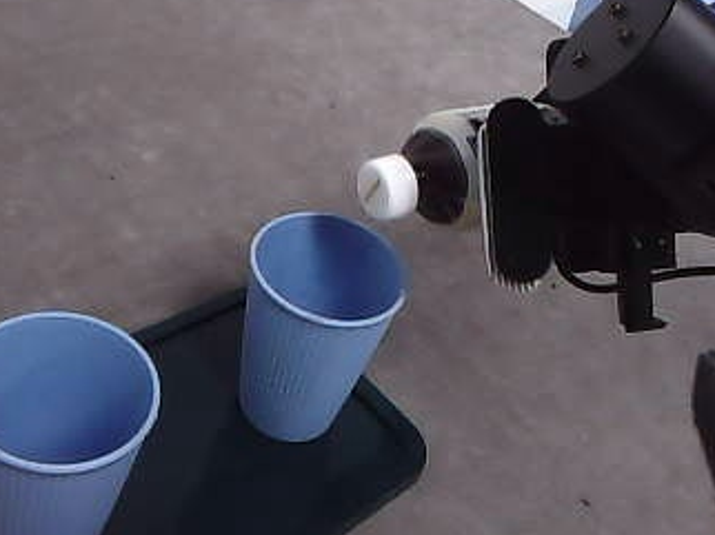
- Relative to the gripper, how far over to the left or right is the held bottle @ <438, 174>? Tell me briefly.
- Something like 5.4 cm to the right.
- How far ahead along the tool axis is the held bottle @ <438, 174> from the TCP? Tell me briefly.
- Roughly 33.9 cm.
